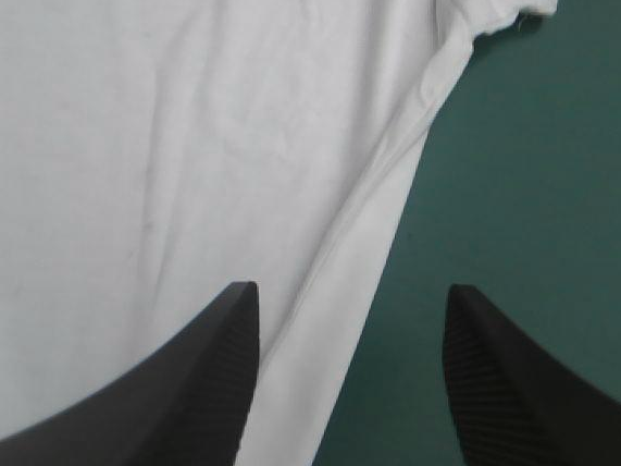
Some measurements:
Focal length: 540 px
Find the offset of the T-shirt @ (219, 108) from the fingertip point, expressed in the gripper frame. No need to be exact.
Left 0.07 m, up 0.01 m, forward 0.16 m.
